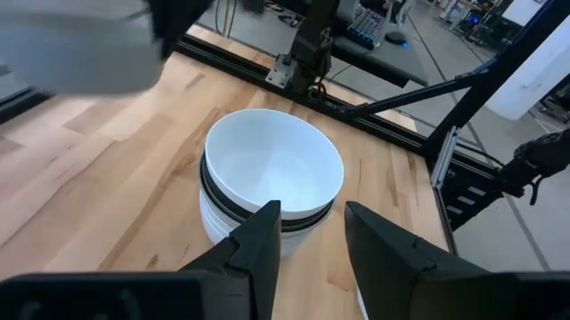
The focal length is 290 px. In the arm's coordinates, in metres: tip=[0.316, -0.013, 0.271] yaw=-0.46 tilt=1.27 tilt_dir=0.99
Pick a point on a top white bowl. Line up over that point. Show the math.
Top white bowl: pixel (273, 161)
Going straight down, the gripper lands: below the image
Error right in the image: about 0.029 m
Error up in the image: about 0.228 m
Image right, in the arm's axes = (cos(yaw), sin(yaw)) = (cos(-0.46), sin(-0.46)) = (0.896, -0.444)
Image up, in the arm's axes = (-sin(yaw), cos(yaw)) = (0.444, 0.896)
Move = error right * image right + error up * image up = 0.029 * (0.896, -0.444) + 0.228 * (0.444, 0.896) = (0.127, 0.191) m
Goal = tip + move = (0.316, -0.013) + (0.127, 0.191) = (0.443, 0.178) m
Length of the move = sqrt(0.127^2 + 0.191^2) = 0.229 m
Lined up before moving (within 0.02 m)? 0.229 >= 0.02, so no
